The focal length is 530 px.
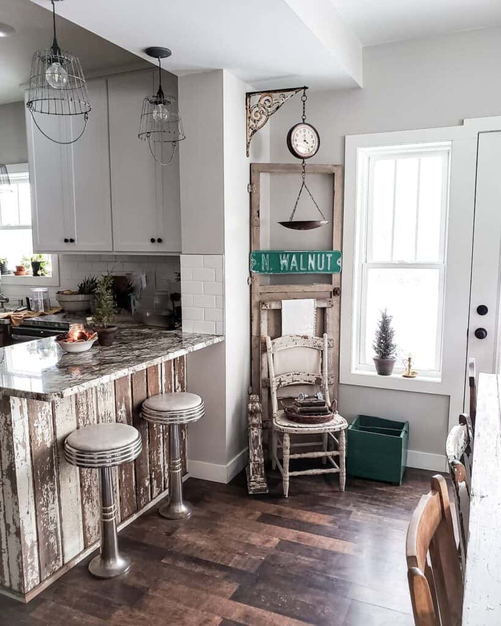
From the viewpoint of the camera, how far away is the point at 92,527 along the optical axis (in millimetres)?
2668

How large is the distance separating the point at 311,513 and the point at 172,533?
30.7 inches

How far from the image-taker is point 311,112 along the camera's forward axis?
3619mm

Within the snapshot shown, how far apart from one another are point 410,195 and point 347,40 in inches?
41.4

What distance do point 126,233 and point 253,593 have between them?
7.87 ft

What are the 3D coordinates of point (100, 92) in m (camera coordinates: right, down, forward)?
(-1.03, -1.52, 3.68)

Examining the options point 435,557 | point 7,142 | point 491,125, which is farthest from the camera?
point 7,142

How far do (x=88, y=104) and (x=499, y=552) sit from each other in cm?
228

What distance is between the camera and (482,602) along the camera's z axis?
100 centimetres

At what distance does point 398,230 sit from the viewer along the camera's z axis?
143 inches

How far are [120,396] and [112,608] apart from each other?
3.29ft

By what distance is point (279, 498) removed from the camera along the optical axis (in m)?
3.20

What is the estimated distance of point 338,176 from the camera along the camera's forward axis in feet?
11.7

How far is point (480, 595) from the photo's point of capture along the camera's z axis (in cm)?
102

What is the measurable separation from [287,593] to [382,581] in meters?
0.44

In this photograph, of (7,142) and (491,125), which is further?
(7,142)

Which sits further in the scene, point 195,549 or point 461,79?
point 461,79

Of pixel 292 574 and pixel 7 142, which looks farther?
pixel 7 142

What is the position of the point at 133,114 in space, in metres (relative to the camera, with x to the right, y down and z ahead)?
(-0.79, -1.33, 3.58)

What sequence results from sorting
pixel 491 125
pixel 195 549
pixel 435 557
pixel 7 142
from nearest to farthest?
pixel 435 557, pixel 195 549, pixel 491 125, pixel 7 142

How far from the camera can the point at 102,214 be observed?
3781 mm

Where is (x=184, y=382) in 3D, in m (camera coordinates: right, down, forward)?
(-0.42, 0.45, 3.44)

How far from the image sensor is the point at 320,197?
144 inches
